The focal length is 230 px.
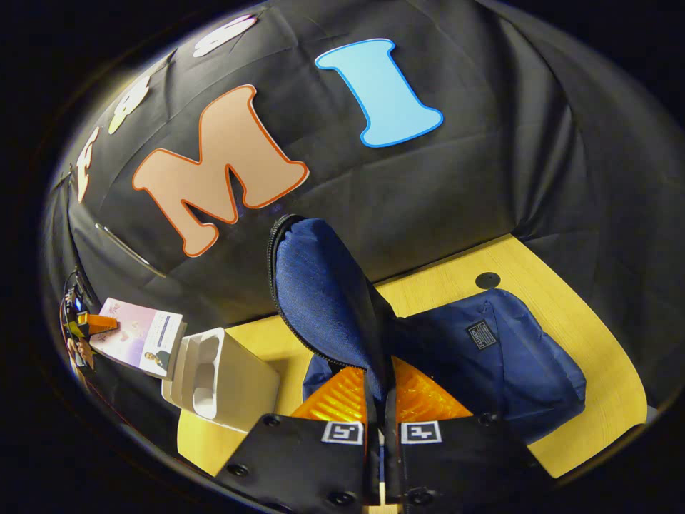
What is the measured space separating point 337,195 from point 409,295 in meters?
0.286

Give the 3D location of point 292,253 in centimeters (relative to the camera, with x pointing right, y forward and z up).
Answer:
(-2.7, 12.0, 0.2)

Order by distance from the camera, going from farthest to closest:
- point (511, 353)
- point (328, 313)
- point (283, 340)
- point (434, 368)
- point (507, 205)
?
1. point (283, 340)
2. point (507, 205)
3. point (434, 368)
4. point (511, 353)
5. point (328, 313)

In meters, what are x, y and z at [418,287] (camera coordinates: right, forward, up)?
(0.170, 0.488, -0.078)

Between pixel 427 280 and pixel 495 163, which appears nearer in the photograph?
pixel 495 163

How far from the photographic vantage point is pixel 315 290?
0.115 meters

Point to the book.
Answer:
(140, 335)

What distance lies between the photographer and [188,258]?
0.502 meters

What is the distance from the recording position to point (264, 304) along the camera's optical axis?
0.615m

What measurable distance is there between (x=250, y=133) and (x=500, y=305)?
54.6 cm

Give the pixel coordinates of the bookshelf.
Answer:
(219, 378)

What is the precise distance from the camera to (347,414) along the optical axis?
74 mm

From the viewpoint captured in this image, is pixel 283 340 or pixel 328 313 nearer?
pixel 328 313

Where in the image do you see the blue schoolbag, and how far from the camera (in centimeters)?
(497, 357), 21.3 centimeters

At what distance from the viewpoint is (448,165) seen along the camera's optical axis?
1.236 ft

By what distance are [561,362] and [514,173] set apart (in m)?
0.439

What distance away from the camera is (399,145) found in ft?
1.196

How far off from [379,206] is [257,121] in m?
0.315

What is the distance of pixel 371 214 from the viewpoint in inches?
17.59

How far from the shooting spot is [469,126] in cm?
32.3
